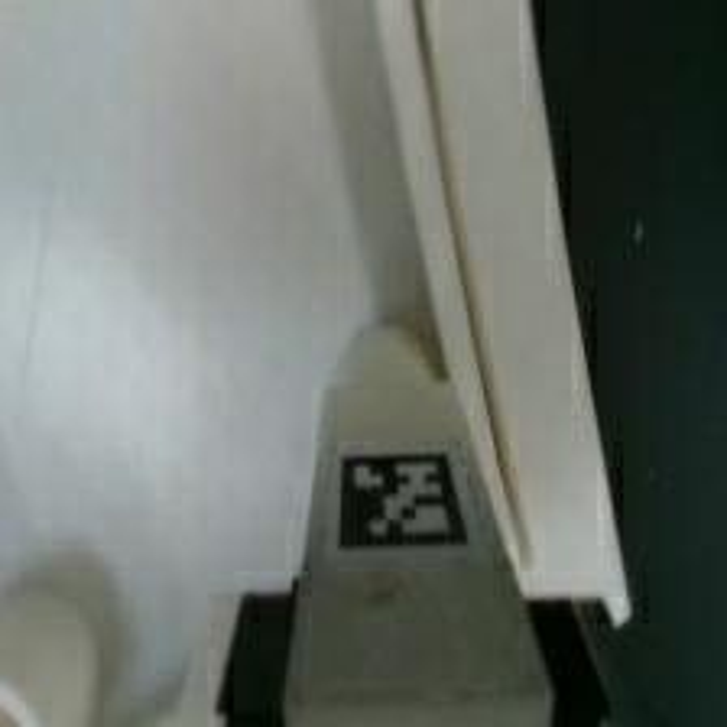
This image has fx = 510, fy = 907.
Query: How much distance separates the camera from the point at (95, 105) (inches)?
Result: Estimated at 5.3 inches.
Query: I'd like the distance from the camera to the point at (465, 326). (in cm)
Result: The depth is 12.0 centimetres.
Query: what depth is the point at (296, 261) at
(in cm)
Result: Around 14.3 centimetres.
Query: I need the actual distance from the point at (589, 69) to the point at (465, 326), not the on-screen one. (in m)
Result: 0.055 metres
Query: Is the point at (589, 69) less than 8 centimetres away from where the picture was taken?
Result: Nope
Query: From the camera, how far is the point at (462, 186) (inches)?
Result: The point at (462, 186) sits about 4.5 inches away.
